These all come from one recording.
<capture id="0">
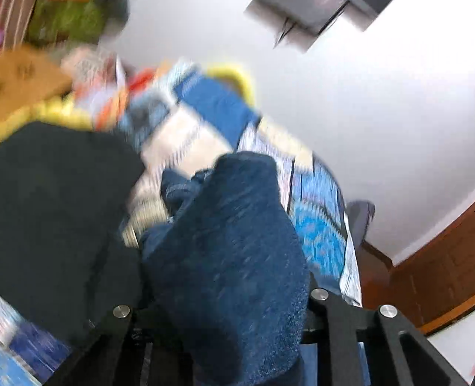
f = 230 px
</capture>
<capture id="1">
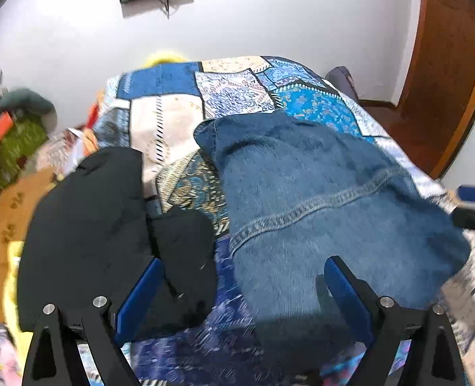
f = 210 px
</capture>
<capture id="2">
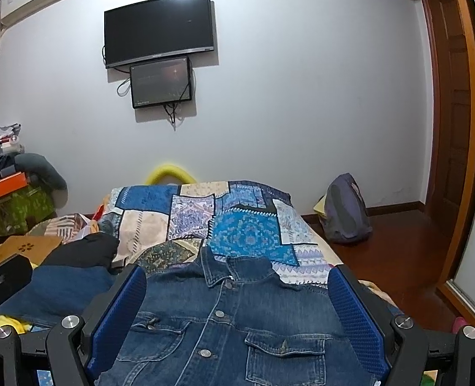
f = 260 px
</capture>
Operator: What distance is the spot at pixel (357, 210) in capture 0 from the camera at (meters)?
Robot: 1.380 m
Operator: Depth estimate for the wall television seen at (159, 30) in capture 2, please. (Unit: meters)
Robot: 1.353 m
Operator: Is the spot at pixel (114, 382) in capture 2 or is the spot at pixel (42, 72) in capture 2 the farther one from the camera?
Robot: The spot at pixel (42, 72) in capture 2
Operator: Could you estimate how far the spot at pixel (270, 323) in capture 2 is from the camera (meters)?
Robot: 0.430 m
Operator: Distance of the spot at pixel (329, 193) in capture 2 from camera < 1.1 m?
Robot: No
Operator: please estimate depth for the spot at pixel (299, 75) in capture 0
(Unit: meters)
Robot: 1.110 m
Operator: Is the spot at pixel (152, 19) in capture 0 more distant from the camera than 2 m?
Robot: No
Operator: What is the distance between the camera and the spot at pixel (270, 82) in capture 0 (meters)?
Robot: 1.171 m
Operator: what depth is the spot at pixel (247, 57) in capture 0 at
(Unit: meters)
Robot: 1.106 m
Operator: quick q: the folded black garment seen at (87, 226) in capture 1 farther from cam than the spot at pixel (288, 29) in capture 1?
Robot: No
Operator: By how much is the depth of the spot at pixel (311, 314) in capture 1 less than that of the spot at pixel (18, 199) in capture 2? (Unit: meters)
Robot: 1.154 m
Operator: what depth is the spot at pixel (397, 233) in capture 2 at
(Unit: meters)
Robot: 1.647 m
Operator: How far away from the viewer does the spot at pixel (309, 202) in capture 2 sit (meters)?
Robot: 1.873 m
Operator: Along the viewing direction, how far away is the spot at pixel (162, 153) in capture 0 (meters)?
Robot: 0.411 m
